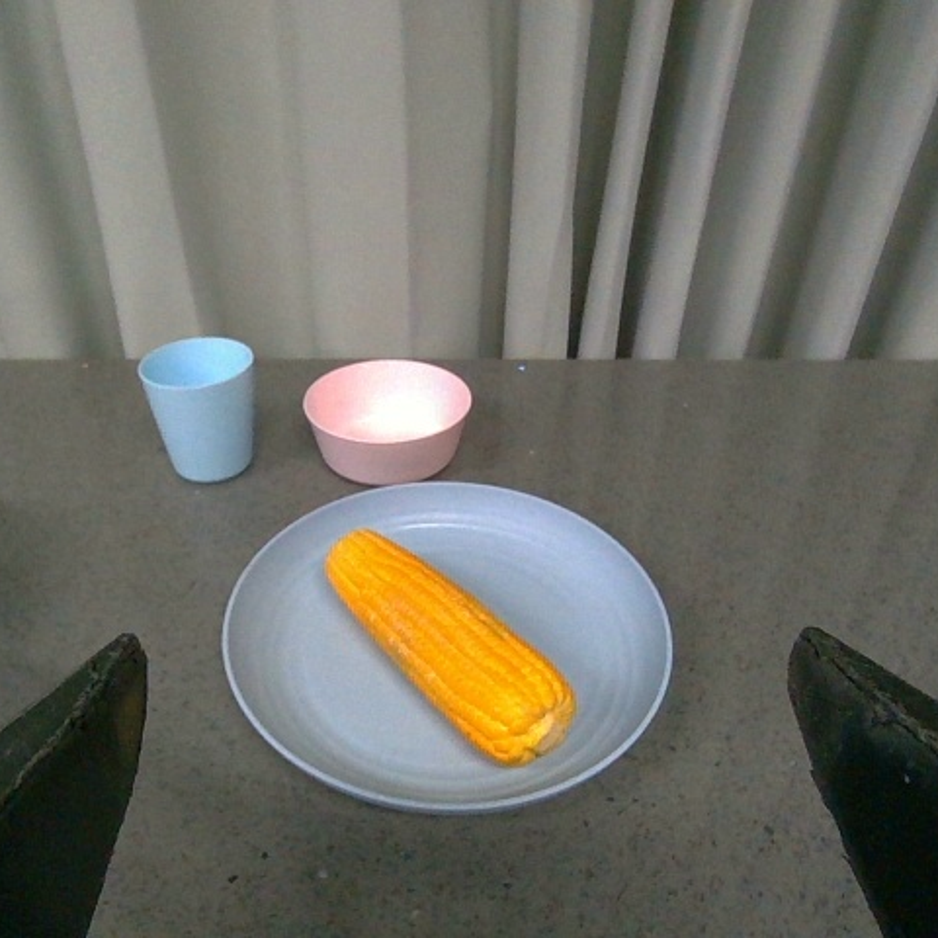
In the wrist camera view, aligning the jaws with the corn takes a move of 0.03 metres right and 0.17 metres down.
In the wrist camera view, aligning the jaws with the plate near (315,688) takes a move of 0.05 metres left and 0.21 metres down.
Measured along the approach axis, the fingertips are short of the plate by 0.20 metres.
